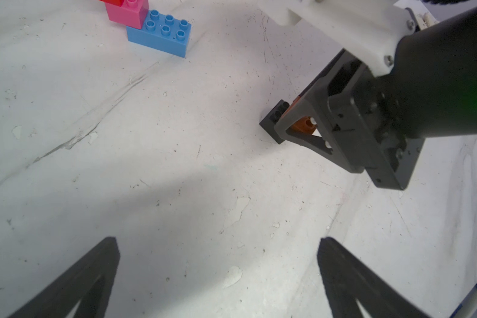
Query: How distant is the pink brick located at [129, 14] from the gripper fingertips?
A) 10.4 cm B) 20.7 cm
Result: B
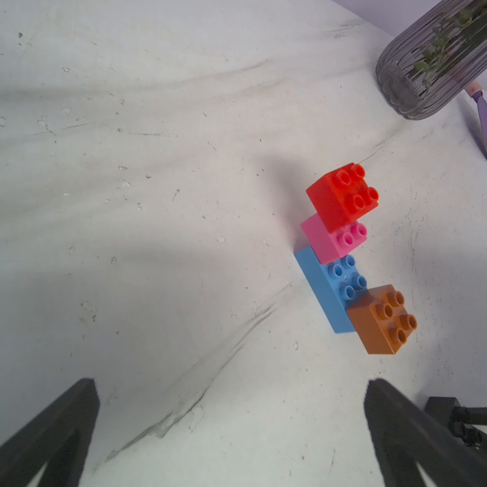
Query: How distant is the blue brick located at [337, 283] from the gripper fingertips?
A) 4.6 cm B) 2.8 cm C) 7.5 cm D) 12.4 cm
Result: D
